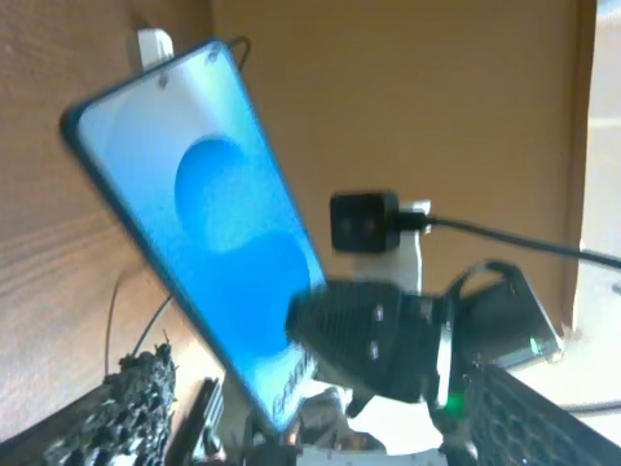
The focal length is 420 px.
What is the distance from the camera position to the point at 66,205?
1.238 ft

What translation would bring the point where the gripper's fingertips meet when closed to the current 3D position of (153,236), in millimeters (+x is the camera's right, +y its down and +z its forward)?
(-52, -33, 39)

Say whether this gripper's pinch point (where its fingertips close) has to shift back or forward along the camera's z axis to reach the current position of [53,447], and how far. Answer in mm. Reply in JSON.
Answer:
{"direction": "back", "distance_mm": 37}

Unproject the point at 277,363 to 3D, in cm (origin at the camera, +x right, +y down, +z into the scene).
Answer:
(-1.5, 5.9, 19.0)

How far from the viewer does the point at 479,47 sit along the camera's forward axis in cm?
85.8

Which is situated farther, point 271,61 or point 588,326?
point 588,326

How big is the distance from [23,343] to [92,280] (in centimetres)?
9.7

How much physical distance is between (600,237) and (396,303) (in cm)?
263.8

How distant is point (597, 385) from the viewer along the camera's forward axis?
105.82 inches

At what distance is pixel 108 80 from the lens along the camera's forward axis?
46.0cm

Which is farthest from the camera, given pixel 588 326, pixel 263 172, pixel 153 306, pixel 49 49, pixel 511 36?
pixel 588 326

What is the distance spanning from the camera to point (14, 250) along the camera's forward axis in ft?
1.035

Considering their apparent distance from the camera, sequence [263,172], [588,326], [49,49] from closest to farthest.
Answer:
1. [263,172]
2. [49,49]
3. [588,326]

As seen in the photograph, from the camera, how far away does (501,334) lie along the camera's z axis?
0.927ft

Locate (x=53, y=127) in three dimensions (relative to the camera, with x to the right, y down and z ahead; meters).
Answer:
(-0.219, -0.090, 0.366)

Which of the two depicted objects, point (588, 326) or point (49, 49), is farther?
point (588, 326)

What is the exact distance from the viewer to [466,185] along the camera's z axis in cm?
91.1

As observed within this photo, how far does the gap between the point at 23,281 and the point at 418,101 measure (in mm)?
792

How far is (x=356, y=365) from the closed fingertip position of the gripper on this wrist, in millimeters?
126

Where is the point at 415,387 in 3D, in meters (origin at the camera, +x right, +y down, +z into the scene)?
(0.057, 0.084, 0.224)

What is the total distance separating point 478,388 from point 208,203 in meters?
0.110

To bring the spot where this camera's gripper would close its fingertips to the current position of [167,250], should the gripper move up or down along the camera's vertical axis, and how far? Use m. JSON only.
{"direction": "up", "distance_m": 0.028}

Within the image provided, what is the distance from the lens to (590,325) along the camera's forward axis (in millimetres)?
2641

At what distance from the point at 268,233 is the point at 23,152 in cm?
25.6

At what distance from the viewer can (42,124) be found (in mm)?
352

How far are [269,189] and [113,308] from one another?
0.328 meters

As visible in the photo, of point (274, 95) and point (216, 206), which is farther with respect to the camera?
point (274, 95)
